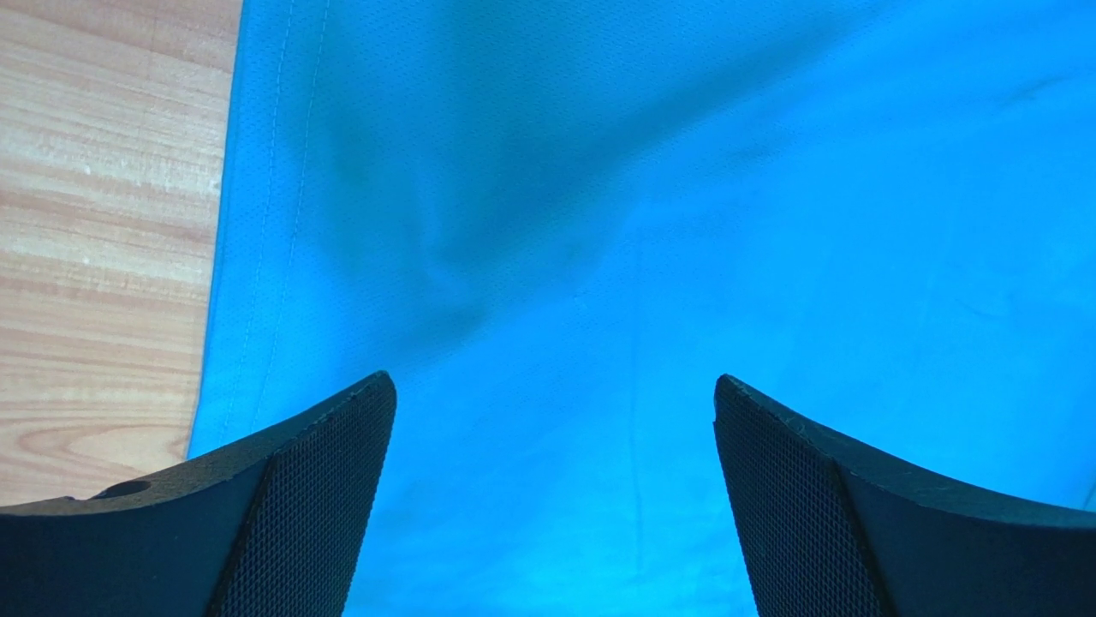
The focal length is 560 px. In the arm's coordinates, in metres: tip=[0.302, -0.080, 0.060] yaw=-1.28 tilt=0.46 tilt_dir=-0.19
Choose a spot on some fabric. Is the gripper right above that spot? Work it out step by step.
Fabric: pixel (584, 204)
Spot straight below the gripper: (519, 298)
Gap right in the image ≈ 0.021 m
Gap up in the image ≈ 0.033 m
Image right, in the arm's axes = (cos(yaw), sin(yaw)) = (cos(-1.28), sin(-1.28)) = (0.287, -0.958)
Image up, in the arm's axes = (-sin(yaw), cos(yaw)) = (0.958, 0.287)
Move = gap right × image right + gap up × image up = 0.021 × (0.287, -0.958) + 0.033 × (0.958, 0.287) = (0.038, -0.011) m
Target = tip + move = (0.302, -0.080) + (0.038, -0.011) = (0.340, -0.091) m
Length of the move = √(0.038² + (-0.011)²) = 0.040 m
Lined up (within 0.02 m)? 0.040 ≥ 0.02, so no
